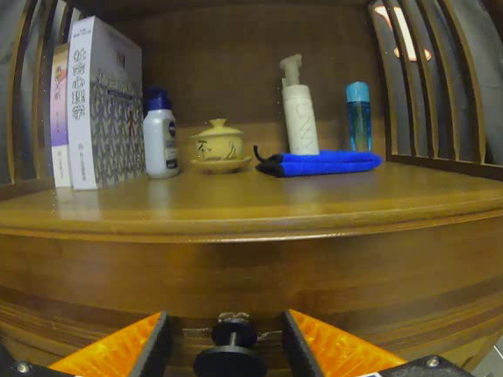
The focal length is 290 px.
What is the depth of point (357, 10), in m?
0.41
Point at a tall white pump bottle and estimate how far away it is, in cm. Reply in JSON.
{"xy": [300, 112], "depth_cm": 38.9}
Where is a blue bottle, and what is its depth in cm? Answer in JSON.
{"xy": [358, 117], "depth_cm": 37.4}
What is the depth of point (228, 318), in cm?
14.3
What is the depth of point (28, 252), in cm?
16.1
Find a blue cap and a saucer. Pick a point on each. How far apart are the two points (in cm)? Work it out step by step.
Blue cap: pixel (159, 101), depth: about 36.2 cm
Saucer: pixel (222, 167), depth: about 38.3 cm
Offset across the image: about 13.4 cm
Depth offset = 38.3 - 36.2 = 2.1 cm
Total distance = sqrt(offset across the image^2 + depth offset^2) = sqrt(13.4^2 + 2.1^2) = 13.6 cm
